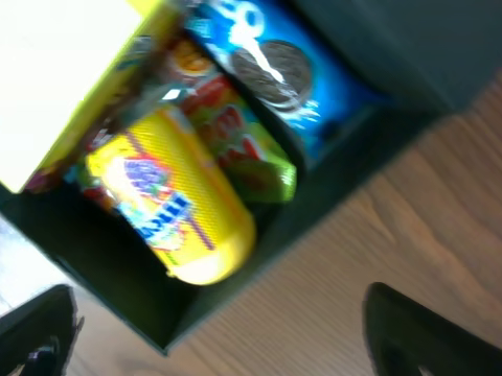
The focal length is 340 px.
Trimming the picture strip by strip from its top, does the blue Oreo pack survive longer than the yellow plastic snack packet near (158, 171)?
no
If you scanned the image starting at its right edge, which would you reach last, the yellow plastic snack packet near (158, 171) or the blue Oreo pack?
the yellow plastic snack packet
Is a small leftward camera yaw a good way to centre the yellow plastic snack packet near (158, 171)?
yes
